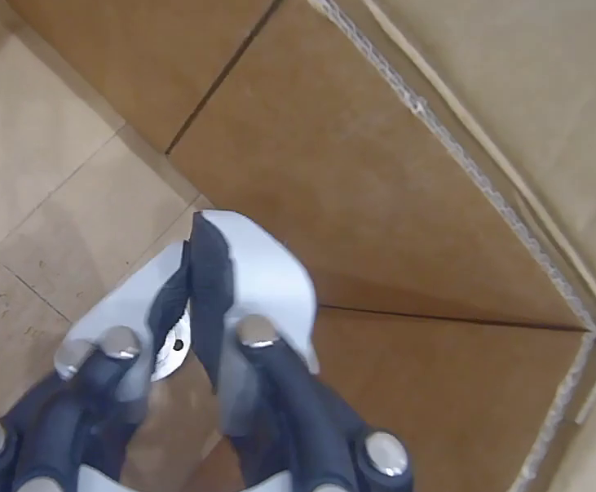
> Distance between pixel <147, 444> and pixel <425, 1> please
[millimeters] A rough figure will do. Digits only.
235
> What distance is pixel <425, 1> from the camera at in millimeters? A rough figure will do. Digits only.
99
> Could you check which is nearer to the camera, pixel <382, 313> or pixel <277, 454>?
pixel <277, 454>
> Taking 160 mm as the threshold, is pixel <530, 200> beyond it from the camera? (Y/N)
N
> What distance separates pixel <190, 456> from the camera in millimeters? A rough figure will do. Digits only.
222
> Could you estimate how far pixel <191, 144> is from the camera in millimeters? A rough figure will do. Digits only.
197
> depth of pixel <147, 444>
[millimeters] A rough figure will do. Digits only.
210
